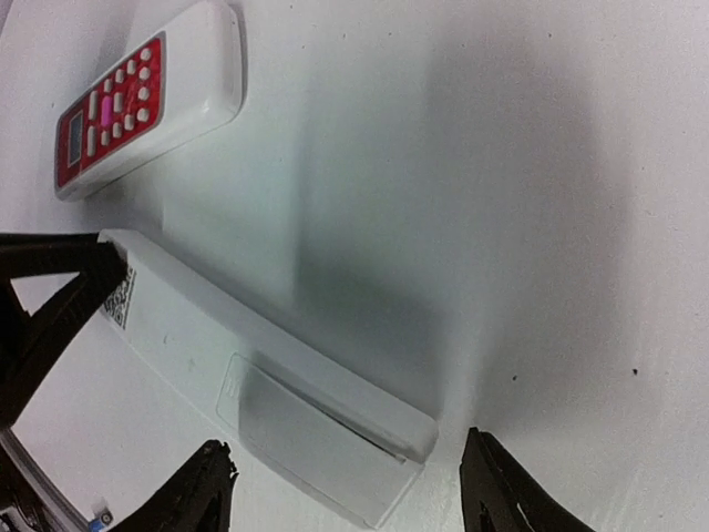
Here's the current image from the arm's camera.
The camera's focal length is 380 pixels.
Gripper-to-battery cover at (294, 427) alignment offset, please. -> left: 0.5 inches, up: 0.3 inches
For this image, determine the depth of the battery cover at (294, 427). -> 3.8 inches
